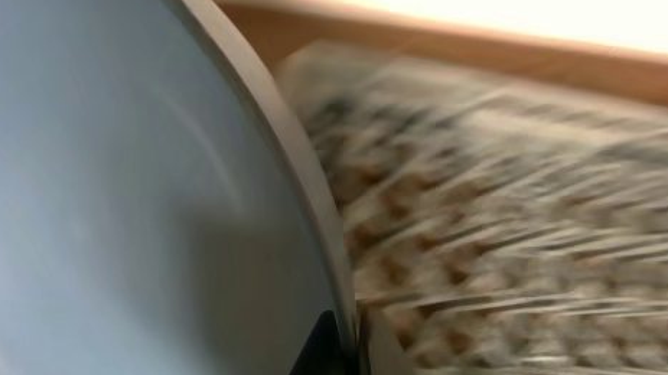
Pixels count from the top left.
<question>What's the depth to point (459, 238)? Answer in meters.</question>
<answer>0.429 m</answer>
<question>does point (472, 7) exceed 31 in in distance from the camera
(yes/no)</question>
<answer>No</answer>
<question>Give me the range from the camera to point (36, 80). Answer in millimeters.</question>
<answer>118 mm</answer>
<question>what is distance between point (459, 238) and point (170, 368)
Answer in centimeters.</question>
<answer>33.5 cm</answer>
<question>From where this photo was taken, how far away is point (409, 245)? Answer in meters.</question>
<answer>0.416 m</answer>
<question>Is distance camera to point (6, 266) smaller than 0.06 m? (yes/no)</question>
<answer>No</answer>
